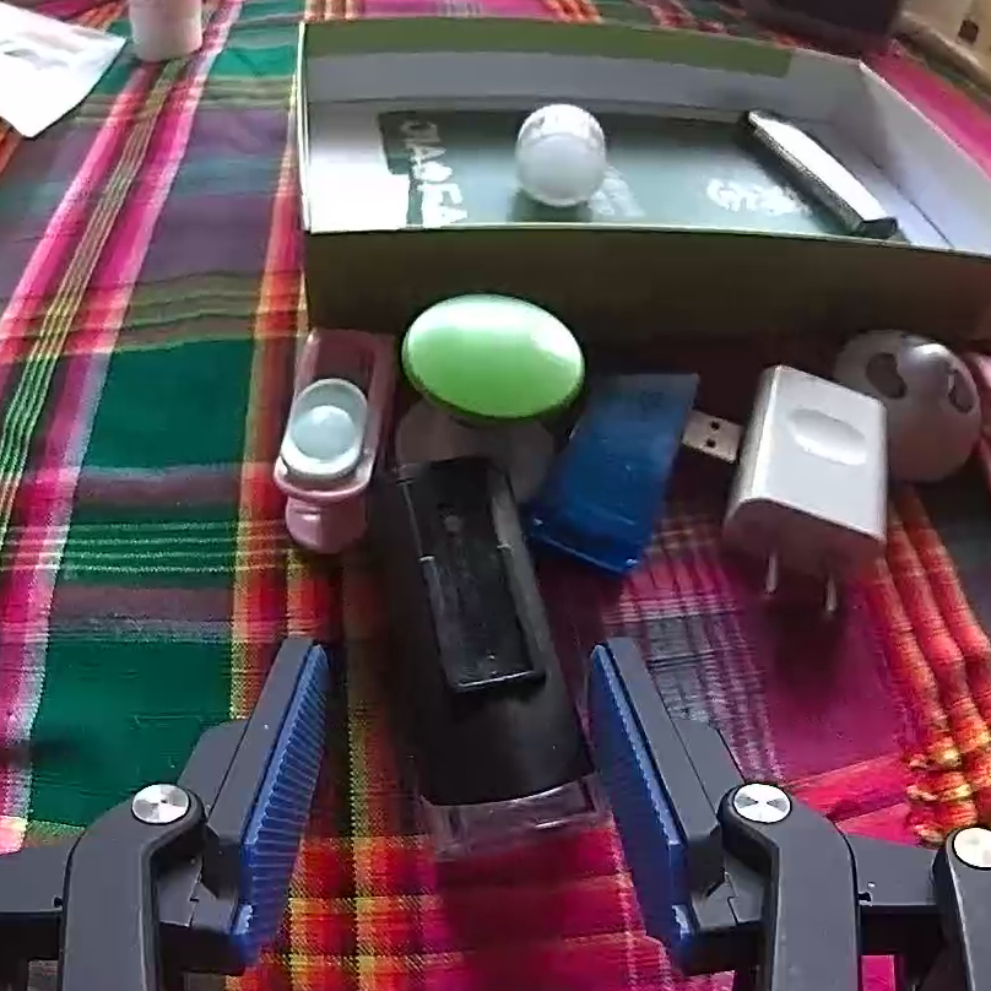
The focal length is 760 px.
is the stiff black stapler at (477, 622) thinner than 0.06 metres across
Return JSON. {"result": true}
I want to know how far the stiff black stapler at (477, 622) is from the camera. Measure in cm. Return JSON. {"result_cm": 11.3}
